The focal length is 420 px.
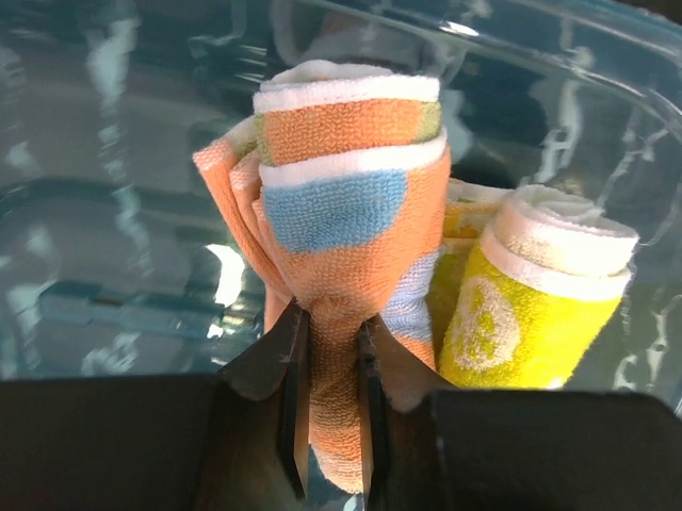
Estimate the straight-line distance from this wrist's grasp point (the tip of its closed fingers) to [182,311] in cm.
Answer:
7.7

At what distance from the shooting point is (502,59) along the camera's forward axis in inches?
6.32

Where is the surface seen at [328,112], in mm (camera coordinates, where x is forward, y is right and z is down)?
(101, -3, -36)

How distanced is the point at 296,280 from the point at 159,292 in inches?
3.62

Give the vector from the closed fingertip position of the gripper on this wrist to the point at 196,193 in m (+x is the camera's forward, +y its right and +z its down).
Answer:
(0.018, -0.057, -0.046)

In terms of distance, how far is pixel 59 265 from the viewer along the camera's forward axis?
172mm

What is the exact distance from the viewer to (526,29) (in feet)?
0.517

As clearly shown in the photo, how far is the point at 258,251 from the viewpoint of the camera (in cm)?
13.1

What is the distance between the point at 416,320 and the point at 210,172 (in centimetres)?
7.8

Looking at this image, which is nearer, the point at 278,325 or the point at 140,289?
the point at 278,325

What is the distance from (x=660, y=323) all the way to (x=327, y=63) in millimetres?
209

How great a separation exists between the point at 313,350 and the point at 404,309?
0.030 m

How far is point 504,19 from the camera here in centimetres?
15.6

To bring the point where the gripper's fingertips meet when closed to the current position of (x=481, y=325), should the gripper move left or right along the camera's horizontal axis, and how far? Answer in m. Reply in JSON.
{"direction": "right", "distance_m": 0.046}

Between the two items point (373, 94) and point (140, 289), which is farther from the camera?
point (140, 289)

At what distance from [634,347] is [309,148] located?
0.205 metres

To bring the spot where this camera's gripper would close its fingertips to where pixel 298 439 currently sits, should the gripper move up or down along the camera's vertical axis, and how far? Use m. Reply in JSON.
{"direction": "down", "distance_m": 0.020}

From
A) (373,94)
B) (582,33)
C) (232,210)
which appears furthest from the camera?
(582,33)

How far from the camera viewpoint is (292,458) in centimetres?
7.8

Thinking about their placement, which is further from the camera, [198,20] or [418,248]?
[198,20]

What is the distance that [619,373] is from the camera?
0.216m

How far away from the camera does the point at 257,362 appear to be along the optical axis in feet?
0.293

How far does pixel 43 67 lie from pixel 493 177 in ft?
0.582

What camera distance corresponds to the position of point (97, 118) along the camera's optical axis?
15.5 cm

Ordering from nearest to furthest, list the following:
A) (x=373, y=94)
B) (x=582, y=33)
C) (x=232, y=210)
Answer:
(x=373, y=94), (x=232, y=210), (x=582, y=33)

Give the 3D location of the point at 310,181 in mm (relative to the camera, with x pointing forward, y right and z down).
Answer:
(105, -8, -20)

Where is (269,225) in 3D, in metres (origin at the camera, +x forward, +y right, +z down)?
(0.117, -0.021, -0.010)
